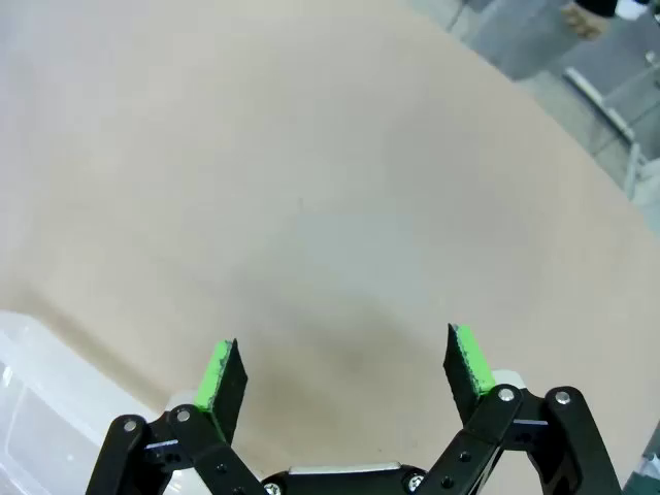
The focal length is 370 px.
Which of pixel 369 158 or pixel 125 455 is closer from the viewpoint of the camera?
pixel 125 455

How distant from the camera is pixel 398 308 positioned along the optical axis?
0.806 feet

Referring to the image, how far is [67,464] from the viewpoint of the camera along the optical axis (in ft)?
0.667

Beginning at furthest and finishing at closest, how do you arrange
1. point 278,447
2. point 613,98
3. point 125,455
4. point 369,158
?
1. point 613,98
2. point 369,158
3. point 278,447
4. point 125,455

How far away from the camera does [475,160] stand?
26.5 centimetres

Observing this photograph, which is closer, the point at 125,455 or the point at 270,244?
the point at 125,455

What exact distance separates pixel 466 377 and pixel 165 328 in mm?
191

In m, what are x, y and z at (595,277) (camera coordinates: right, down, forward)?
(0.233, 0.019, 0.271)

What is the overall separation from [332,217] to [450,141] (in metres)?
0.109

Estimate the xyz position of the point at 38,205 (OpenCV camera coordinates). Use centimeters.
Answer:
(-22.1, -3.8, 22.0)

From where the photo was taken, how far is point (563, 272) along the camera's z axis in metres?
0.266

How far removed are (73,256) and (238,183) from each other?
132mm

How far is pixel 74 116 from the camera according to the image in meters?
0.230

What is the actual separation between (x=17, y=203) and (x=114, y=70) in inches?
5.19

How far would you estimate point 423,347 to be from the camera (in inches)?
9.65

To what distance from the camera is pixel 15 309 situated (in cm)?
21.0

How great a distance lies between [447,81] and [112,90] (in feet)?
0.871

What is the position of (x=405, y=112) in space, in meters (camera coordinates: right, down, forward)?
(0.056, -0.107, 0.262)

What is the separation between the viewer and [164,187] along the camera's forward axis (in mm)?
235

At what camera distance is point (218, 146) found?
24.2 centimetres

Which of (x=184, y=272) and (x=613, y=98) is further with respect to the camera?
(x=613, y=98)

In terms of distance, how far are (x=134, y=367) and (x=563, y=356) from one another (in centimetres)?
32.6

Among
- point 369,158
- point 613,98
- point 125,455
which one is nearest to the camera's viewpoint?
point 125,455
